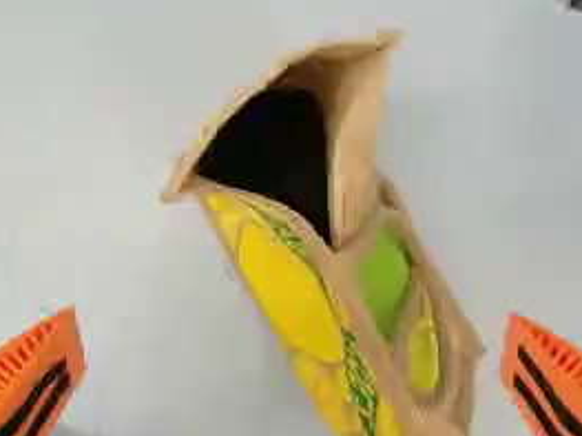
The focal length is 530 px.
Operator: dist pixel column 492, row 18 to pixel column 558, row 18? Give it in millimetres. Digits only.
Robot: 87
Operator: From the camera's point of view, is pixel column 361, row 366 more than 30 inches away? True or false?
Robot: false
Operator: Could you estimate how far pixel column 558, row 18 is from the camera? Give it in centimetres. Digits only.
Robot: 68.2
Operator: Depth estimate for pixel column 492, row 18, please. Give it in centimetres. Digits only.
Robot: 68.2
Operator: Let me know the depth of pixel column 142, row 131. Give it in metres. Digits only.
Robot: 0.690
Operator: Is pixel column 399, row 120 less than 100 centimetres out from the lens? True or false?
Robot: true
